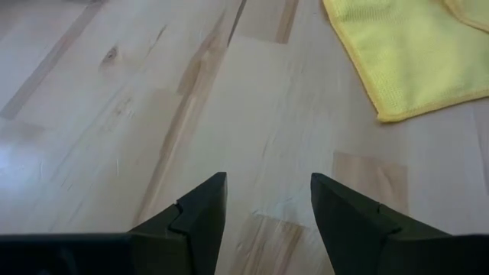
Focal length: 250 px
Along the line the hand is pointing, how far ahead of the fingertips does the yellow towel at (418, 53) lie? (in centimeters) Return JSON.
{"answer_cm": 10}

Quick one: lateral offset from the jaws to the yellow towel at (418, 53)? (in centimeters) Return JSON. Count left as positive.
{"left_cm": -12}

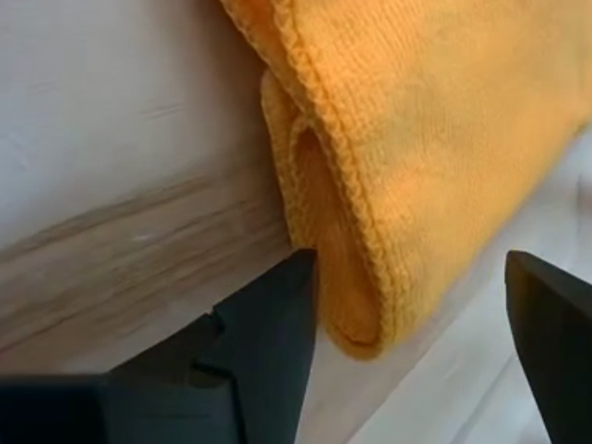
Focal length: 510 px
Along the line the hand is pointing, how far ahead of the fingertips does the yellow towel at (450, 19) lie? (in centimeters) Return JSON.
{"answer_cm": 4}

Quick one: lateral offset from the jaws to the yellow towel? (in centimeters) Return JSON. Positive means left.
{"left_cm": -1}

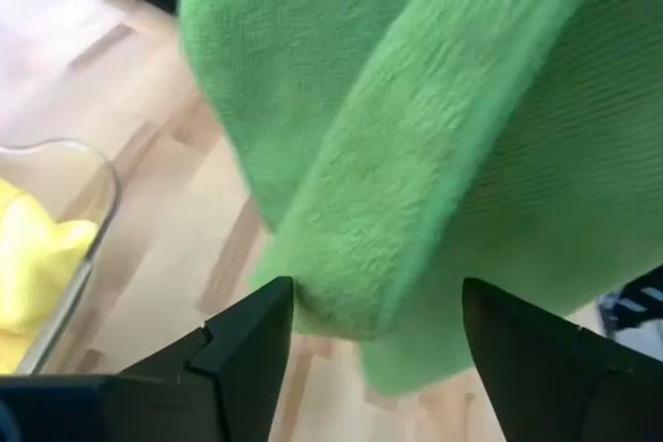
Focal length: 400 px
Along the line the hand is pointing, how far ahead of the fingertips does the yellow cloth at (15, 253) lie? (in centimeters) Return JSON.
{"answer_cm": 6}

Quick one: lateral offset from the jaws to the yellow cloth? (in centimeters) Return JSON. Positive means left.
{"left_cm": 16}

